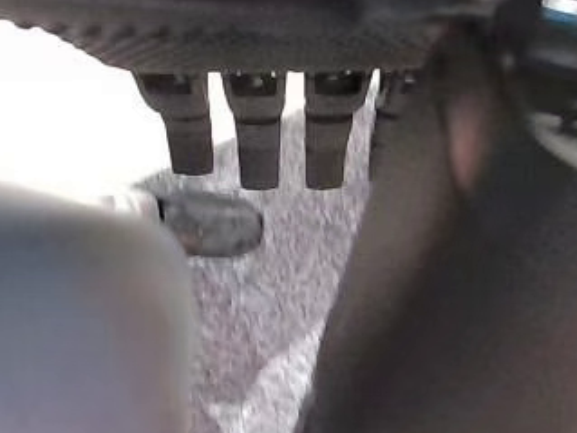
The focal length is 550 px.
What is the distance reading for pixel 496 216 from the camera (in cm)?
5.7

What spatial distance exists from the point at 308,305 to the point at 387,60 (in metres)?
0.540

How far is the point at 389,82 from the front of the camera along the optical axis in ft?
0.397

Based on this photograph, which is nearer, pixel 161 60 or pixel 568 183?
pixel 568 183

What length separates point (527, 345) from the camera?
0.062 m

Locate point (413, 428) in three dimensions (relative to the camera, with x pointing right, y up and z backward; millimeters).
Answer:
(17, -29, -76)

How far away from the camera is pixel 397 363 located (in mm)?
73

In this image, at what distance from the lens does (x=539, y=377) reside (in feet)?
0.212

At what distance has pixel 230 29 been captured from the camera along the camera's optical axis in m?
0.066

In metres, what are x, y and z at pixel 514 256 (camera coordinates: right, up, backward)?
(0.024, -0.004, -0.057)

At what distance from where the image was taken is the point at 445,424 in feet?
0.241

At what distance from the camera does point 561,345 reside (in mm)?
61

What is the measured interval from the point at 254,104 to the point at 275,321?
477 millimetres

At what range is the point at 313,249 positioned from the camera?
1.970 feet

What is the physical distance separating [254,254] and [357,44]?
532 millimetres

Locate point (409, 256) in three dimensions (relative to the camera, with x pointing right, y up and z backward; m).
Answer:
(0.015, -0.005, -0.067)

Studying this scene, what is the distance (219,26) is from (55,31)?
0.075 ft

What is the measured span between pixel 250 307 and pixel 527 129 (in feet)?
1.815

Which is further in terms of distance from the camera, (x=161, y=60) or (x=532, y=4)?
(x=161, y=60)

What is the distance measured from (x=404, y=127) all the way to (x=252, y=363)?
55.2cm
